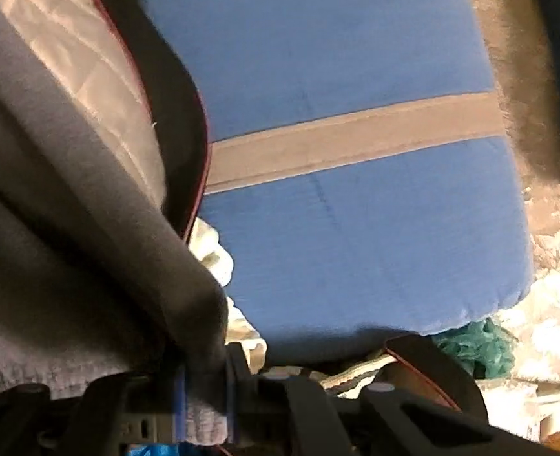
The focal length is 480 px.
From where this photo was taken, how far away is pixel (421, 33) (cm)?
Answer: That's 40.9 cm.
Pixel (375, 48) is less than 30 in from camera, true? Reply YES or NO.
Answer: YES
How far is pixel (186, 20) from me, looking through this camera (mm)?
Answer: Depth: 385 mm.
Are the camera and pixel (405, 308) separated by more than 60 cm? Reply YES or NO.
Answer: NO
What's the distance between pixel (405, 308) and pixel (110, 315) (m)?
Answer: Around 0.329 m.
